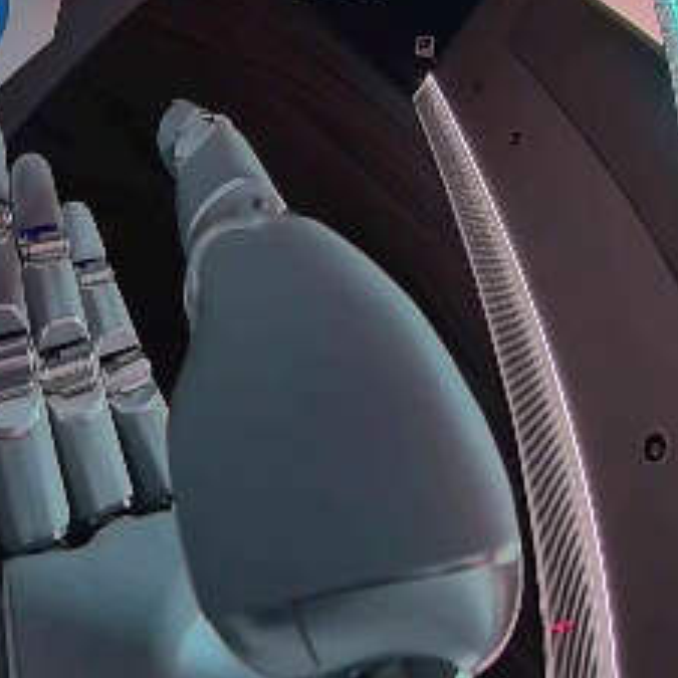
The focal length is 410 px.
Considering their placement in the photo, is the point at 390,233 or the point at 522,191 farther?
the point at 522,191

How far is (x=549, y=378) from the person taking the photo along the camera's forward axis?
173.0cm

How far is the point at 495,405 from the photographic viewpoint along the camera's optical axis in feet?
5.897

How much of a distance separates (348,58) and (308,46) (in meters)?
0.484

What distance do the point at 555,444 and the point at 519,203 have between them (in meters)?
1.014

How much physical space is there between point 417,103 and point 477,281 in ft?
5.019

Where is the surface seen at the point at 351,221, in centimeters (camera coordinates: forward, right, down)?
(151.5, 5.2, -34.9)

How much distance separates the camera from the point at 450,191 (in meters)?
2.564

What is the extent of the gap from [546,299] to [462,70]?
1.626 metres

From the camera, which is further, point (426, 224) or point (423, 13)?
point (423, 13)

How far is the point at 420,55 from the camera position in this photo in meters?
2.927

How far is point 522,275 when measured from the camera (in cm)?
197.5

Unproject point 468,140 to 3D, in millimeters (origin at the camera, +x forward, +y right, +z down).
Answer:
(2520, 890, -989)

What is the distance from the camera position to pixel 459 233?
2400 mm

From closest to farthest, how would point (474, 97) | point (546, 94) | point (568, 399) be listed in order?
1. point (568, 399)
2. point (546, 94)
3. point (474, 97)

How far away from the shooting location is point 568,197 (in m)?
1.842

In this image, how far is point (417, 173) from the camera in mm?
2324

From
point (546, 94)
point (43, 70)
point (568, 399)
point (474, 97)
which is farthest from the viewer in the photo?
point (474, 97)

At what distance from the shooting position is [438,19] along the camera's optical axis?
2.760 metres

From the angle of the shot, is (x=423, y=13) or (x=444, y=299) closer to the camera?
(x=444, y=299)

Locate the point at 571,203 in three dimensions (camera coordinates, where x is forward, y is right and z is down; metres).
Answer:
(1.823, 1.148, -0.469)

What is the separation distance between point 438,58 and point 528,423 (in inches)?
93.11

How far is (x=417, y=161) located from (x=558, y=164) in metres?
0.855
